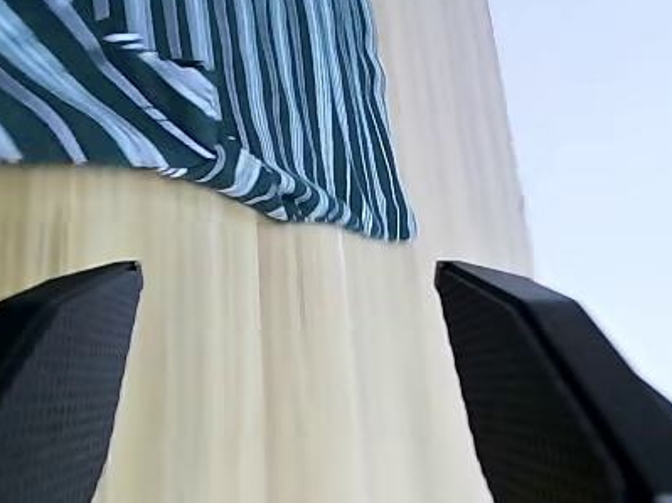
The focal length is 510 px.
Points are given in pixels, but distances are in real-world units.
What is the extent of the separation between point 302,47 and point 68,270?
0.695 feet

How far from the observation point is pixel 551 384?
0.065 metres

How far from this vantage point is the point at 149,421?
0.172 metres

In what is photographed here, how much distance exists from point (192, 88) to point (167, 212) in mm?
59

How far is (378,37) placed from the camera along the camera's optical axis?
430 millimetres

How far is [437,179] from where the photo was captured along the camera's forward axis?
1.594 feet

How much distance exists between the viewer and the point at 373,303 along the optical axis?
1.066 feet

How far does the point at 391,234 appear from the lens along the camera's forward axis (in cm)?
36.9

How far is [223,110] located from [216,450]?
144 mm

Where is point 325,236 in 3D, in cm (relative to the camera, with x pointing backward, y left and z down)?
(-29.2, 0.6, -0.9)

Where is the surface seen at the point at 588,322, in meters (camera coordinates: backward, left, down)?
(-0.073, -0.034, 0.009)

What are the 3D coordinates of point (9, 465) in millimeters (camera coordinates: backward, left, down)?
(-59, 39, 26)

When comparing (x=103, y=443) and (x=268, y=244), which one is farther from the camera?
(x=268, y=244)

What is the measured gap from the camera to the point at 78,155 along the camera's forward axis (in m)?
0.164

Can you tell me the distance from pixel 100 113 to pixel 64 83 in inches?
0.58

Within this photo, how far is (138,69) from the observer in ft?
0.628

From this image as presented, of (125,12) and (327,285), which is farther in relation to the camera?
(327,285)

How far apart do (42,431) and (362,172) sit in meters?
0.296

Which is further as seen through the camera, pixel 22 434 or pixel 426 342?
pixel 426 342

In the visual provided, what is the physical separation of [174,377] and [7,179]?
0.288ft

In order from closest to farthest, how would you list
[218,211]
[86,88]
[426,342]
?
[86,88] → [218,211] → [426,342]

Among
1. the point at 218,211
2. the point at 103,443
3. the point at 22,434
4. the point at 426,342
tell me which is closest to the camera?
the point at 22,434

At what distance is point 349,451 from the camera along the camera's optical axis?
0.272 metres
